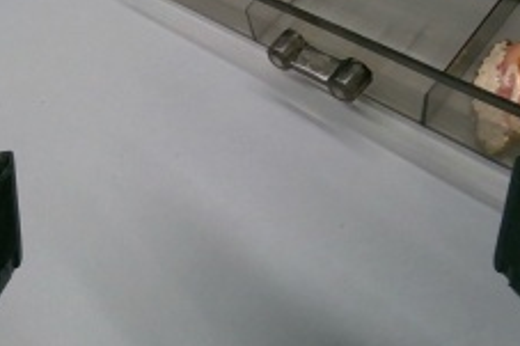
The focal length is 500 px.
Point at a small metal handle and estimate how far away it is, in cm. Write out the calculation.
Position in the image: (317, 63)
Opposite edges: (273, 43), (363, 88)
Apparent size = sqrt((363 - 273)^2 + (88 - 43)^2) = 101 px
Physical size ≈ 3.4 cm
Distance from the camera = focal length * physical size / apparent size = 500 * 3.4 / 101 = 16.8 cm
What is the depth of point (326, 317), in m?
0.137
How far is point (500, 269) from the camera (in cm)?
8.4
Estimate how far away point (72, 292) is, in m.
0.162
